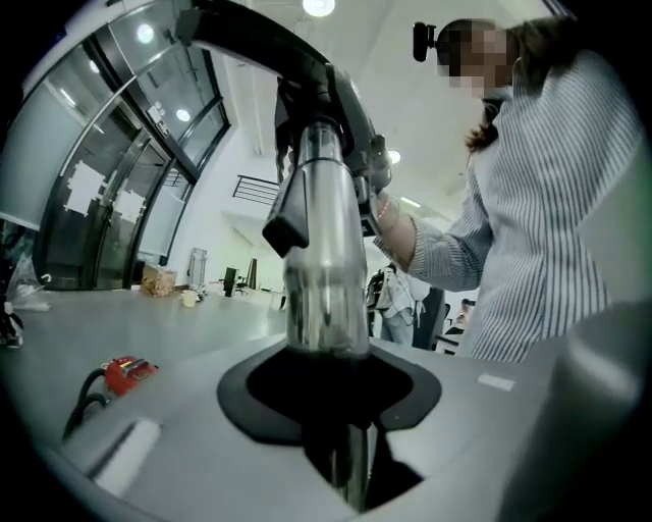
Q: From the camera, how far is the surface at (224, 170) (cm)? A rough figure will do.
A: Its depth is about 357cm.
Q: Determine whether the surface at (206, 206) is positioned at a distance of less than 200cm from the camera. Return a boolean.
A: False
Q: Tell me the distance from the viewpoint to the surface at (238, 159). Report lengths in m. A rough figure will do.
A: Estimated at 4.09m.
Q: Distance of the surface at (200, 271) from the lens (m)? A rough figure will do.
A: Somewhere near 3.43m.
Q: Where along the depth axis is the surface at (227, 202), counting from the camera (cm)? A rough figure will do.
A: That's 409cm.
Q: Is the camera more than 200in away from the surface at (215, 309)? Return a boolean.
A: False
